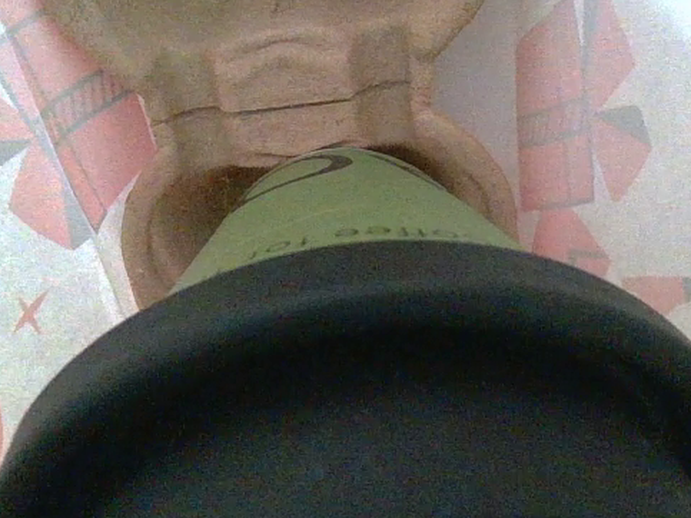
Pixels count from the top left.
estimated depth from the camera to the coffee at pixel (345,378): 53 millimetres
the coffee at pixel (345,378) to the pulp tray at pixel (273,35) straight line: 115 millimetres
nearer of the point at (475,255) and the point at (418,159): The point at (475,255)
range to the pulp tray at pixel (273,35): 144 millimetres
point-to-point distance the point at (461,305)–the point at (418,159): 101 millimetres
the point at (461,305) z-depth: 54 millimetres
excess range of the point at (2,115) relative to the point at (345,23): 30 millimetres
